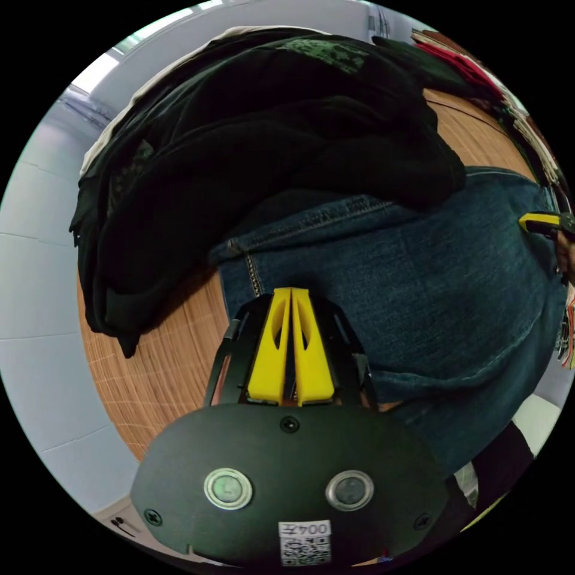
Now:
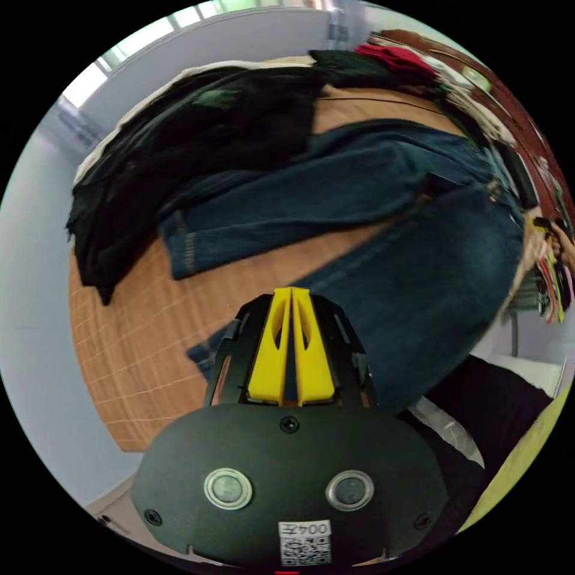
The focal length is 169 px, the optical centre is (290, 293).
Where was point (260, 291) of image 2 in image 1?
hidden
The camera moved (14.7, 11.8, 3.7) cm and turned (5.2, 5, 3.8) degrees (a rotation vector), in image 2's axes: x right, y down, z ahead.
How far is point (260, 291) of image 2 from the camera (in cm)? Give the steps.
In image 1: hidden, so can't triangulate
Estimated depth ~ 24.3 cm
